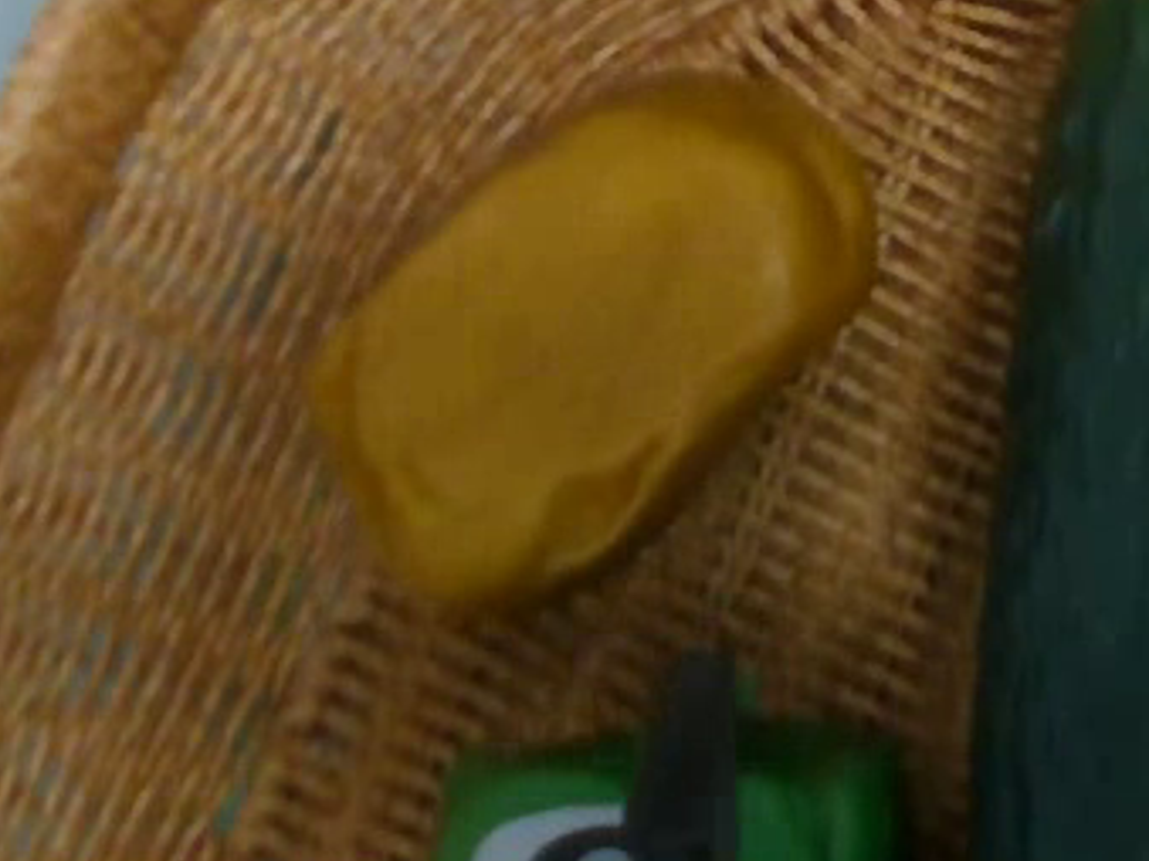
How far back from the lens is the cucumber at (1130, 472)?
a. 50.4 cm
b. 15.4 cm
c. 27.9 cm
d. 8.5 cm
c
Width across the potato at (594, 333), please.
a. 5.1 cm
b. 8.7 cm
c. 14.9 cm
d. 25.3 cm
a
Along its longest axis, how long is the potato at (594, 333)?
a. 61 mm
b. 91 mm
b
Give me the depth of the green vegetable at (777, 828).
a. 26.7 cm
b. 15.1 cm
a
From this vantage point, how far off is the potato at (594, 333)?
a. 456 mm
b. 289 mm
b
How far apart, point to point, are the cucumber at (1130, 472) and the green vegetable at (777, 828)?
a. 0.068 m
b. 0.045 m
a
